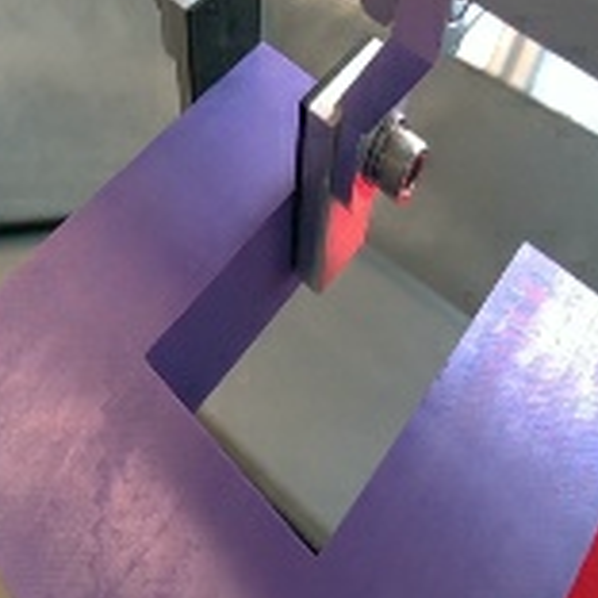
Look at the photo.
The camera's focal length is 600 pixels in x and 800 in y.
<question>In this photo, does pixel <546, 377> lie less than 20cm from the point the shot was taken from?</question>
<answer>Yes</answer>
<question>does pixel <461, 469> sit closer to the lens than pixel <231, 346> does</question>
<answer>Yes</answer>
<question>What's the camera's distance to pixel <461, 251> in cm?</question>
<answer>54.3cm</answer>
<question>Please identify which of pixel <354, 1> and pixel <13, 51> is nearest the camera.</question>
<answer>Pixel <13, 51></answer>
